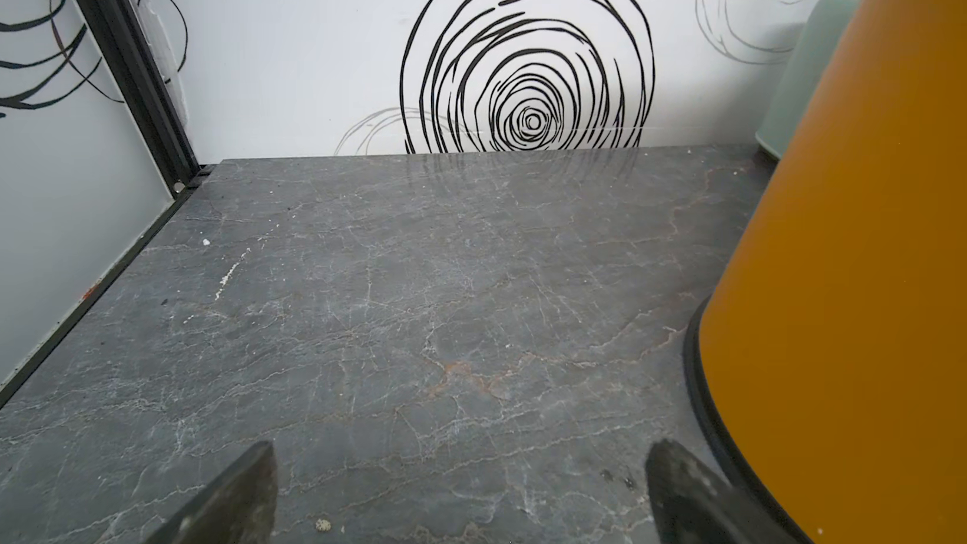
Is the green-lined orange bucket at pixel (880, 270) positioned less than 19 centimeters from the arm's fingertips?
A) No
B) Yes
B) Yes
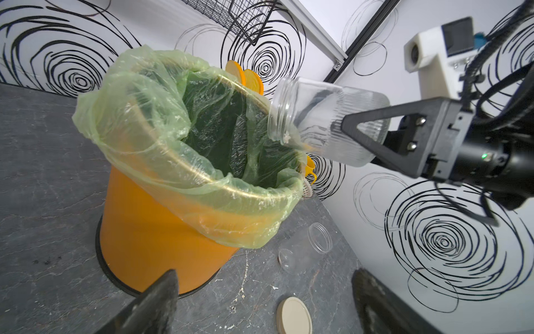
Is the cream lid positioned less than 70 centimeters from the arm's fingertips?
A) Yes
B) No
A) Yes
